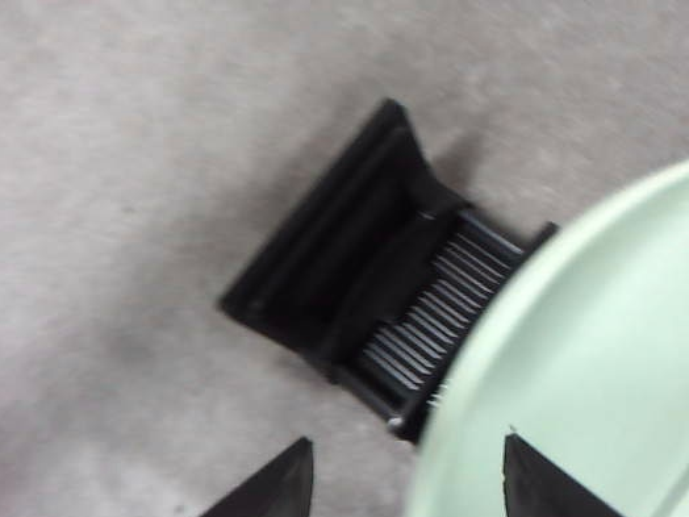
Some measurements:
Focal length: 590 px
(1) Placing a thin print of this photo face up on a lightbox and looking down, which side would the green plate located at x=631, y=370 appear on: left or right?
Solution: right
(2) In which direction, right or left, would the green plate located at x=631, y=370 travel across the frame if it were brought toward the middle?
Solution: left
